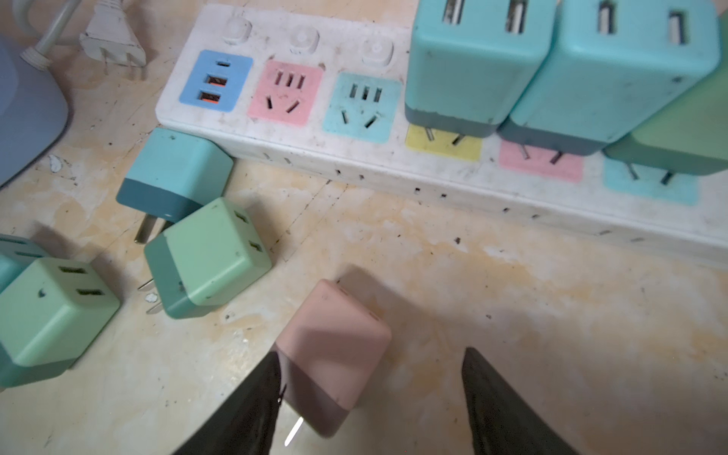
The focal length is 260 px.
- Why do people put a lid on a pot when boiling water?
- A lid traps heat and steam, so the water boils sooner.
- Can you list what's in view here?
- Power strip, block-shaped plugs, white corded plug, dark gripper fingers
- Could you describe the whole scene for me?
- A white power strip with colourful sockets lies on a mottled beige surface, with some blocky plugs already standing in it. More plugs in teal, green and pink lie loose nearby. Two dark gripper fingers reach in from the bottom edge.
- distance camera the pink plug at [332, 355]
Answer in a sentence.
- The camera is separated from the pink plug at [332, 355] by 10.2 cm.
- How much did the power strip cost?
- Can't tell from a photo
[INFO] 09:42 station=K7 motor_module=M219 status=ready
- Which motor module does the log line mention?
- The log line mentions motor module M219.
